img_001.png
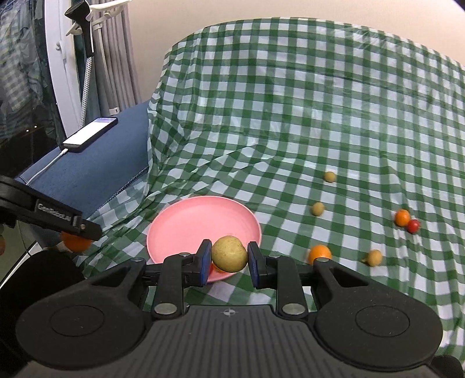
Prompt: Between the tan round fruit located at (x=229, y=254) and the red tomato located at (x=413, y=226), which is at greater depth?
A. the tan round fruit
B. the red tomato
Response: B

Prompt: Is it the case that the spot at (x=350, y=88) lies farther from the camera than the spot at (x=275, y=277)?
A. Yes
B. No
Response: A

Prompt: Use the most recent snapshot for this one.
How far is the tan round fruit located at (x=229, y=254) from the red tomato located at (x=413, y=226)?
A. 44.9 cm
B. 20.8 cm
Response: A

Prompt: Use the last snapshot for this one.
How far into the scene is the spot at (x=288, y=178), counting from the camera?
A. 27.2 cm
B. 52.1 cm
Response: B

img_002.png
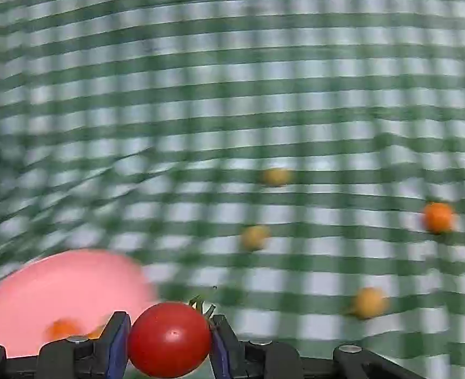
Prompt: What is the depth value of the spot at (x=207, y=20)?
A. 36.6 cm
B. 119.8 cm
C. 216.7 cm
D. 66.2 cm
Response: D

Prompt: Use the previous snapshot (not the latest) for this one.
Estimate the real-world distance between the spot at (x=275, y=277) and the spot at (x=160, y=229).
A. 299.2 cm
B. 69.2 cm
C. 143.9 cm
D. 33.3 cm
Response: D

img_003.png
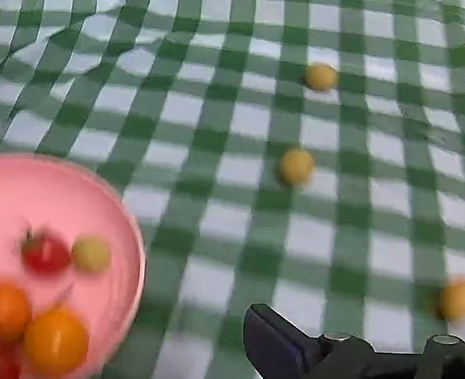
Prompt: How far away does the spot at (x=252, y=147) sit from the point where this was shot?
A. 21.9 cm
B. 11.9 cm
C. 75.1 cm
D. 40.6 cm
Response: D

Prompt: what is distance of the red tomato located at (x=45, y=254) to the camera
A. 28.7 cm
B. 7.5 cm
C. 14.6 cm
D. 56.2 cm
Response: A

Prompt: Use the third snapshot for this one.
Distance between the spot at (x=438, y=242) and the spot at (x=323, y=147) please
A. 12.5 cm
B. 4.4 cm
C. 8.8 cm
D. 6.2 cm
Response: A

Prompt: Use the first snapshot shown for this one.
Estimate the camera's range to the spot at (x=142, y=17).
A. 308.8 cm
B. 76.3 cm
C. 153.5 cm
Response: B

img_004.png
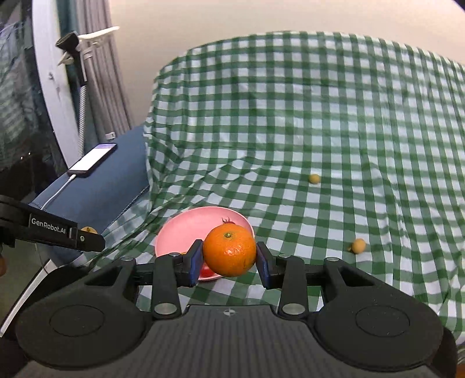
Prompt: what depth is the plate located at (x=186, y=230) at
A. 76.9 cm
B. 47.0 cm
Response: B

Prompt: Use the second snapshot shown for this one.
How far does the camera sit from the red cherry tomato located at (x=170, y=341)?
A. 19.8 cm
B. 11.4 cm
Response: B

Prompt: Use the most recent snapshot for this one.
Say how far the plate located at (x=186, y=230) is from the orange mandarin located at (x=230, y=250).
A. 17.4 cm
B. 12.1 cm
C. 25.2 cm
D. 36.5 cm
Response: D

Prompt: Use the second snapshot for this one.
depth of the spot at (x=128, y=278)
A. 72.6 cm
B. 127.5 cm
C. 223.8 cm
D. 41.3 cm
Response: D

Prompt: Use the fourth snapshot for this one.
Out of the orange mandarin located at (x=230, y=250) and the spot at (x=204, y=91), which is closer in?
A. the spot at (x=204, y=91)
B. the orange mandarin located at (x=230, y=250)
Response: B

